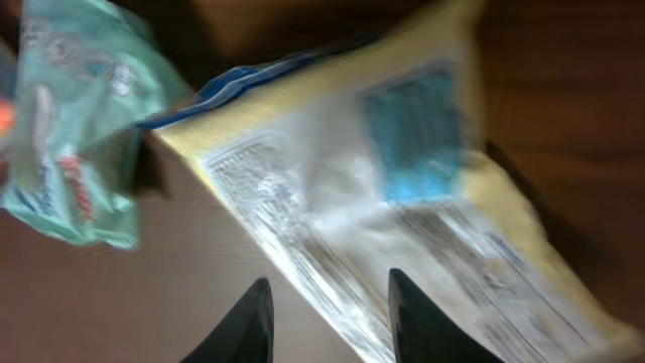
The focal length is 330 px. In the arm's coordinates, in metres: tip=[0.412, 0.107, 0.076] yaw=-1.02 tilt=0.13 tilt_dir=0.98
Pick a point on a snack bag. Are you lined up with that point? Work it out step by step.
Snack bag: at (339, 157)
Going straight down, the gripper lands at: (326, 217)
Error right in the image ≈ 0.005 m
Error up in the image ≈ 0.029 m
Image right, in the arm's axes = (cos(yaw), sin(yaw)) = (cos(-1.02), sin(-1.02)) = (0.523, -0.852)
Image up, in the arm's axes = (-sin(yaw), cos(yaw)) = (0.852, 0.523)
Move = error right × image right + error up × image up = 0.005 × (0.523, -0.852) + 0.029 × (0.852, 0.523) = (0.027, 0.011) m
New position = tip + move = (0.412, 0.107) + (0.027, 0.011) = (0.439, 0.118) m
Distance to move = √(0.027² + 0.011²) = 0.029 m
Lined up (within 0.02 m)? 0.029 ≥ 0.02, so no
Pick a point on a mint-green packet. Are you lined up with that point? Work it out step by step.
Mint-green packet: at (97, 80)
Going straight down, the gripper lands at: (326, 217)
Error right in the image ≈ -0.089 m
Error up in the image ≈ 0.061 m
Image right, in the arm's axes = (cos(yaw), sin(yaw)) = (cos(-1.02), sin(-1.02)) = (0.523, -0.852)
Image up, in the arm's axes = (-sin(yaw), cos(yaw)) = (0.852, 0.523)
Move = error right × image right + error up × image up = -0.089 × (0.523, -0.852) + 0.061 × (0.852, 0.523) = (0.005, 0.108) m
New position = tip + move = (0.412, 0.107) + (0.005, 0.108) = (0.417, 0.215) m
Distance to move = √(0.005² + 0.108²) = 0.108 m
Lined up (within 0.02 m)? 0.108 ≥ 0.02, so no
